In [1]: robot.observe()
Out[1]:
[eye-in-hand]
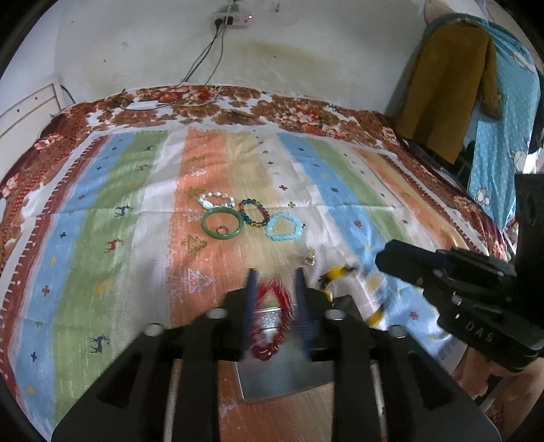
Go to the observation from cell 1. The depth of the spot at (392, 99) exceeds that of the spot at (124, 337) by 90.7 cm.
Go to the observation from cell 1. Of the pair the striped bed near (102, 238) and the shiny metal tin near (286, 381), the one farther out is the striped bed.
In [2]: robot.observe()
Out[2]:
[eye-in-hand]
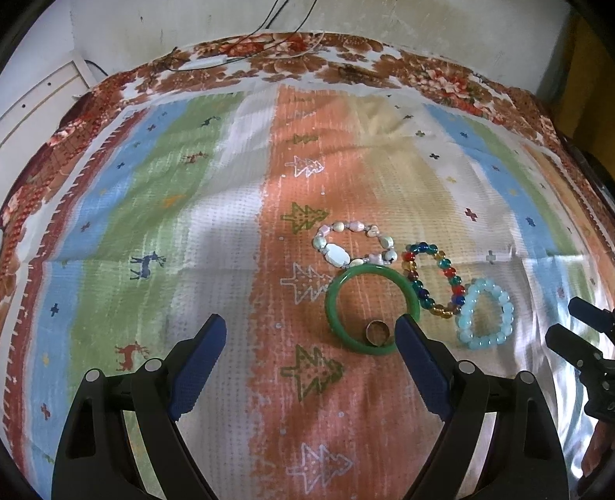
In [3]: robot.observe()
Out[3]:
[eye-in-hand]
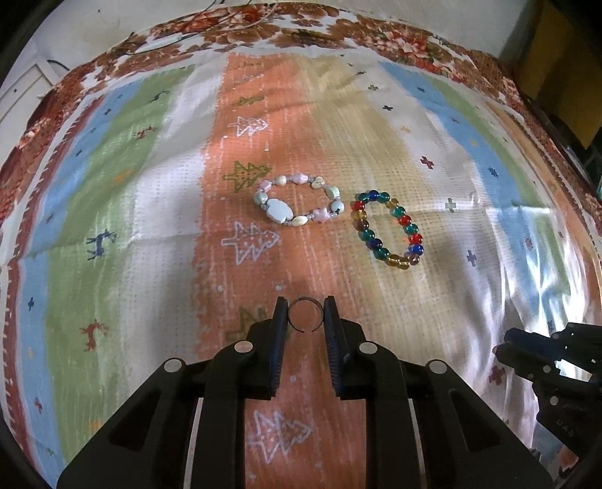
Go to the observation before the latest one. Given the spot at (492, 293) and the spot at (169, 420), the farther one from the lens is the spot at (492, 293).
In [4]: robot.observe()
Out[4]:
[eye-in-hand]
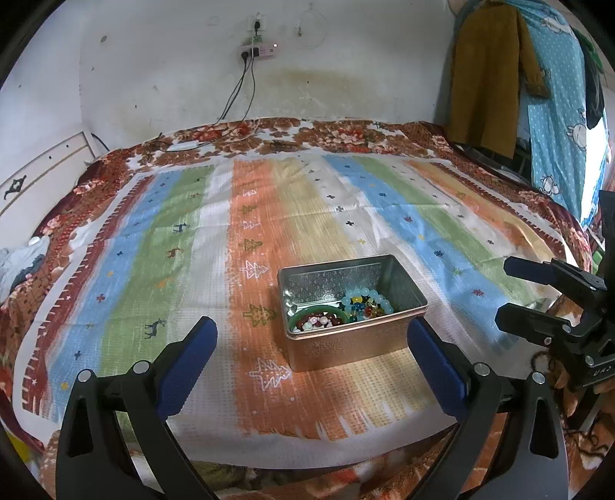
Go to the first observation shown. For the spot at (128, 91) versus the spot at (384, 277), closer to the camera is the spot at (384, 277).
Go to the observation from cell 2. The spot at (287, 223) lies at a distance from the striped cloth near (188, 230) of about 9.2 cm.
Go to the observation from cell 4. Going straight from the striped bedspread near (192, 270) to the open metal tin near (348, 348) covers 25.5 cm.
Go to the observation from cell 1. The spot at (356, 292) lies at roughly 30.0 cm from the camera.
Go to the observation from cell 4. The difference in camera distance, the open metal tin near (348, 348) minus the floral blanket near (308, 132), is -74.6 cm.
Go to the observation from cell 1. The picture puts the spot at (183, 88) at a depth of 76.3 cm.
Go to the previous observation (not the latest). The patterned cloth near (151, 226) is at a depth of 15.9 cm.
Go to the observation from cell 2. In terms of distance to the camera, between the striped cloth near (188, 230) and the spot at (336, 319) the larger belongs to the striped cloth near (188, 230).
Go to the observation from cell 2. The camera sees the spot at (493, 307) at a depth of 16.9 cm.
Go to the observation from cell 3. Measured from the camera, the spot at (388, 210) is 18.5 cm away.
